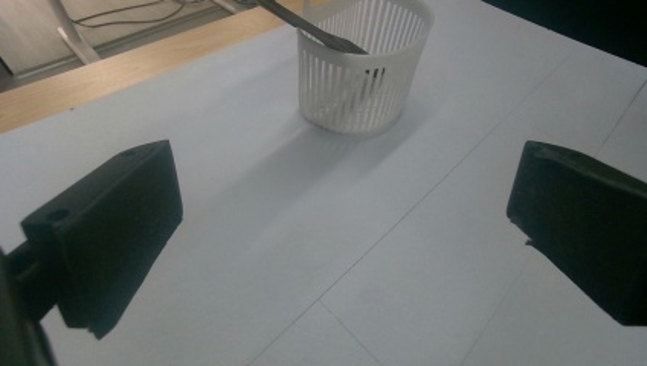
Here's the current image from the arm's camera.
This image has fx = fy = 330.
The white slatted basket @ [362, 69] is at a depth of 25.7 cm.
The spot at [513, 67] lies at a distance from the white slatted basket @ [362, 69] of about 28.5 cm.
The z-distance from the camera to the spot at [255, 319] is 21.6 cm.
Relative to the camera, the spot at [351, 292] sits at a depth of 23.2 cm.
